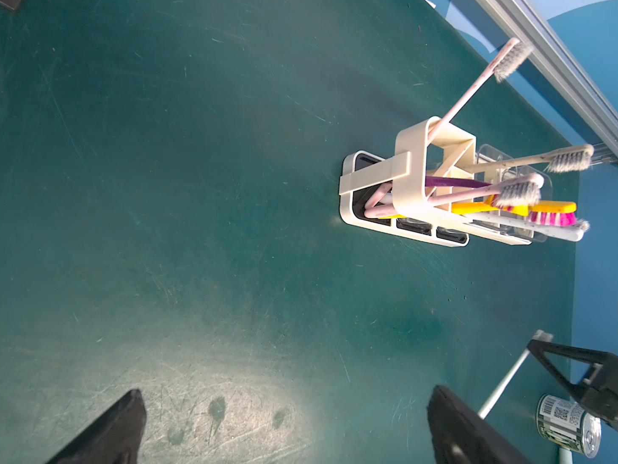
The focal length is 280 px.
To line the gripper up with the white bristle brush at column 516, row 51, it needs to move 15.6 cm right.
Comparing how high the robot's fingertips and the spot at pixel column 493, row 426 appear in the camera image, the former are higher.
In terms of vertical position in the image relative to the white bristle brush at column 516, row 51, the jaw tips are further down.
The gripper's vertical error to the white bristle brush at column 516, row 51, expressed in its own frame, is 10.3 cm up.
